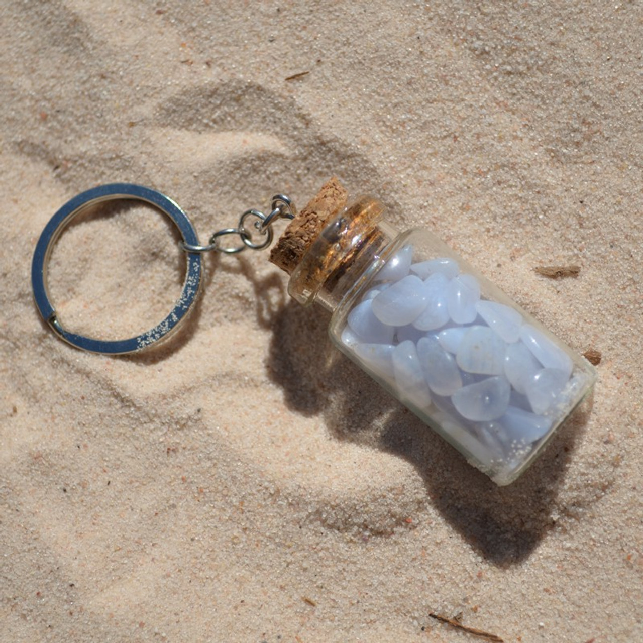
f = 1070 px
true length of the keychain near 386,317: 8 centimetres
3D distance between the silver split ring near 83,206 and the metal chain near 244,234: 3 centimetres
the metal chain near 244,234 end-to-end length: 2 centimetres
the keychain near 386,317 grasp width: 2 centimetres
